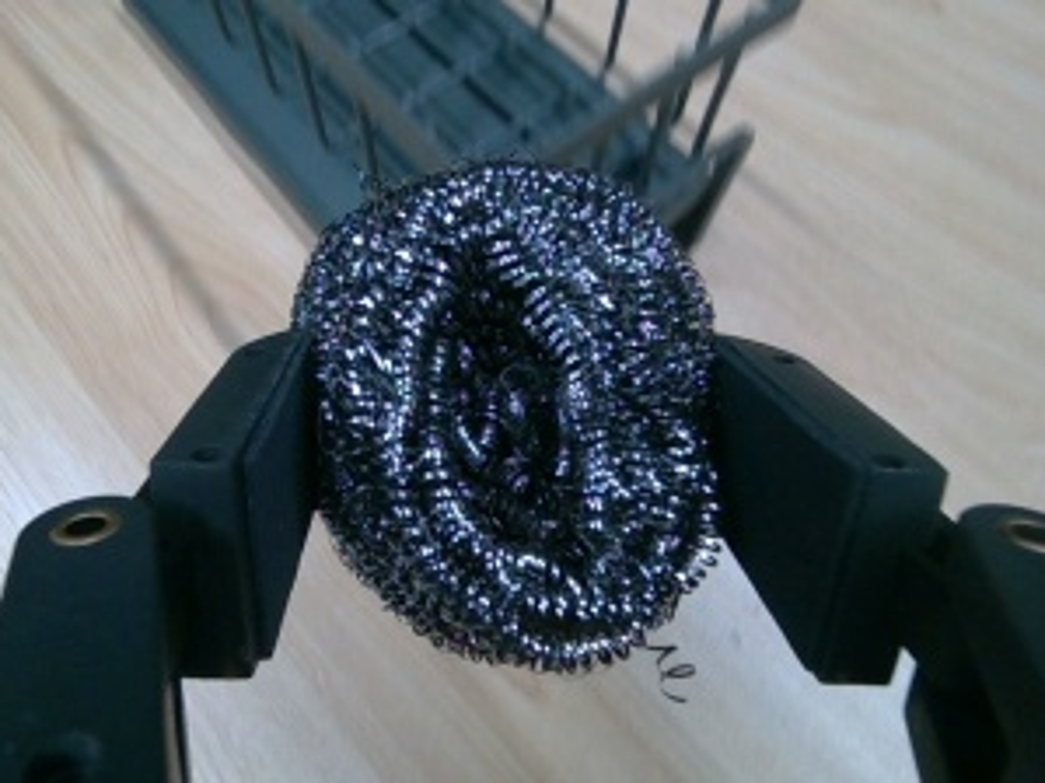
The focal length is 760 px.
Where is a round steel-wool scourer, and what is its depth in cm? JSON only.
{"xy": [505, 309], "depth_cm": 9.3}
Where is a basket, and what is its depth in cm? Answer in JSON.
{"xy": [393, 61], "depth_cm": 24.7}
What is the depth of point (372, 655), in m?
0.197
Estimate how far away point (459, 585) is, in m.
0.086
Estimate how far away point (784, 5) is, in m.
0.155
